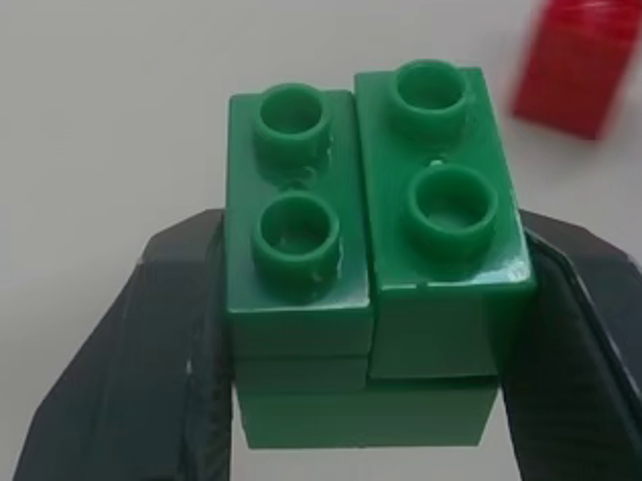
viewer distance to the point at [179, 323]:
3 inches.
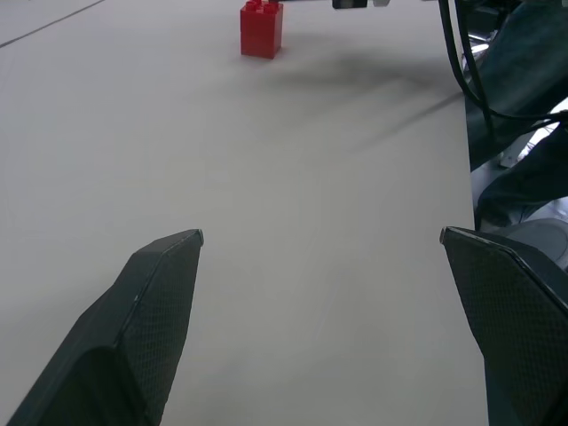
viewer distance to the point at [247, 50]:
12 inches.
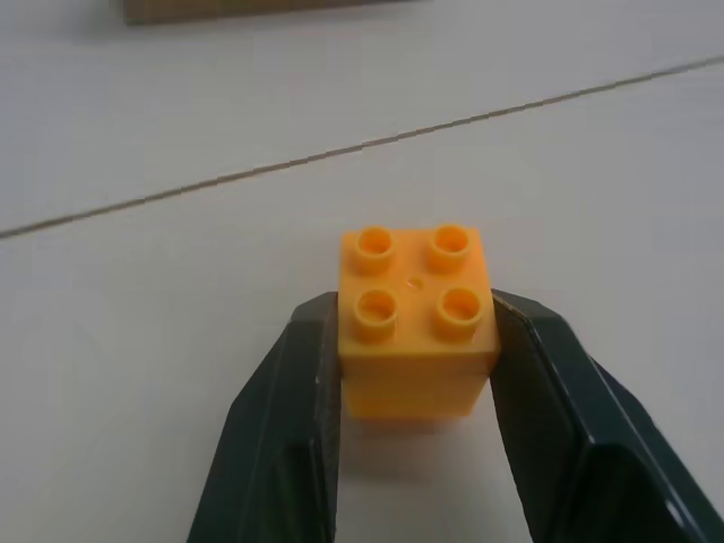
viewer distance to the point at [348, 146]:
8 inches.
